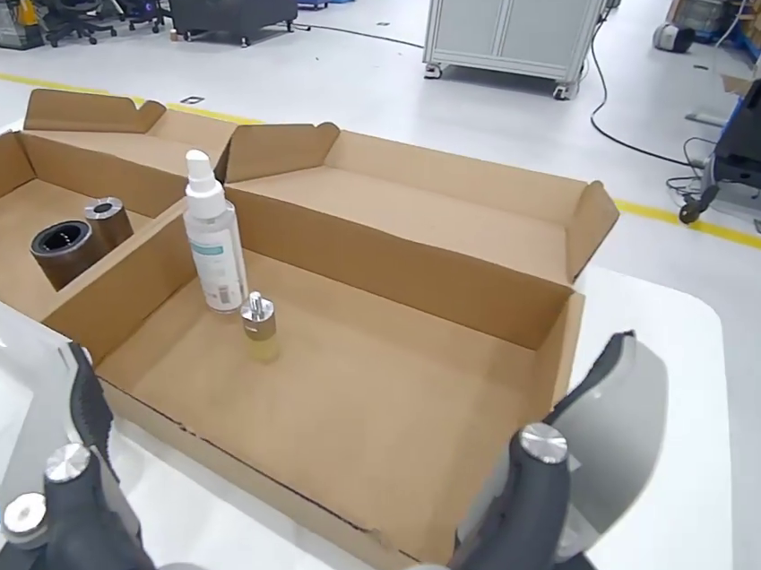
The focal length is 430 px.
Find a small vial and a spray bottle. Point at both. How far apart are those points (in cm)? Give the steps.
Small vial: pixel (259, 330), depth ≈ 32.7 cm
Spray bottle: pixel (211, 235), depth ≈ 32.4 cm
Difference in the image plane ≈ 8.0 cm
Depth difference = 32.7 - 32.4 = 0.3 cm
Straight-line distance = √(difference in the image plane² + depth difference²) = √(8.0² + 0.3²) = 8.0 cm
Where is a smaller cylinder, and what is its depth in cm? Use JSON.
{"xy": [108, 216], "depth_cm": 36.9}
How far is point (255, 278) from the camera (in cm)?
41.3
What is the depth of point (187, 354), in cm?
35.1
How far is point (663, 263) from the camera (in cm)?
137.9
